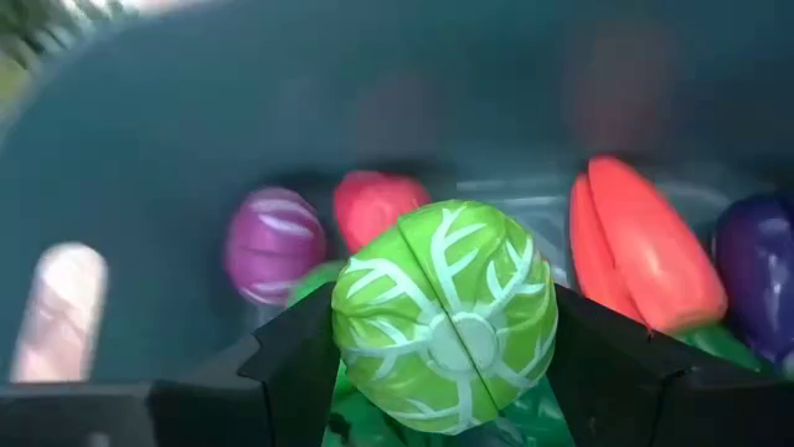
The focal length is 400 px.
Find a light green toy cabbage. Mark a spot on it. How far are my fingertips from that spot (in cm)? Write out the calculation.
Where the fingertips would meet: pixel (437, 294), depth ≈ 10.9 cm
Light green toy cabbage: pixel (444, 303), depth ≈ 7.8 cm
Ahead = object depth - fingertip depth = 7.8 - 10.9 = -3.1 cm
Right of the fingertips ≈ -0.2 cm
Down from the fingertips ≈ -0.3 cm
Straight-line distance = sqrt(ahead^2 + right^2 + down^2) = sqrt((-3.1)^2 + (-0.2)^2 + (-0.3)^2) = 3.1 cm
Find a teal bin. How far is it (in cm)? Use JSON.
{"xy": [241, 94], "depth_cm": 14.5}
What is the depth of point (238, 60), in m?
0.131
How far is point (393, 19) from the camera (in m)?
0.113
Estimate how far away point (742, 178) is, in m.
0.150
